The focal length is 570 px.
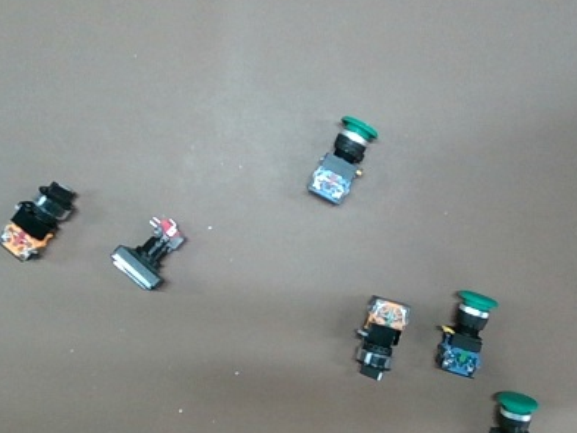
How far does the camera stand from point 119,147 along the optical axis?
546 millimetres

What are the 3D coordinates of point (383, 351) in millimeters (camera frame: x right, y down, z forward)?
(90, 127, 527)

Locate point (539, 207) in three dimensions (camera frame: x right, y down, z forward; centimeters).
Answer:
(24.5, -0.8, 55.2)

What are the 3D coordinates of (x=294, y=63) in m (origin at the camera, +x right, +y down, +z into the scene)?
(0.006, -0.144, 0.549)

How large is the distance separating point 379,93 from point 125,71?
24.2 cm

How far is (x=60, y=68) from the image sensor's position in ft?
1.79

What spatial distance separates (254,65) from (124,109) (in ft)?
0.43

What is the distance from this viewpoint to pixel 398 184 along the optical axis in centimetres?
55.0

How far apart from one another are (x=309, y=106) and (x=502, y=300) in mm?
267

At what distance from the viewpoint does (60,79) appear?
1.790 feet

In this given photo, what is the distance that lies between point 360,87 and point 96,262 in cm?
30.3

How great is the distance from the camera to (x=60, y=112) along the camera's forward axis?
54.5 cm

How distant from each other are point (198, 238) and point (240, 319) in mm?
87

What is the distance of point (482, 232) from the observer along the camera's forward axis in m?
0.55

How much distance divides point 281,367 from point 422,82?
0.31 meters

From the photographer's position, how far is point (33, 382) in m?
0.54

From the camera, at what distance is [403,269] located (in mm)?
550

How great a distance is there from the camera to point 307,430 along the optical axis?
1.798 ft
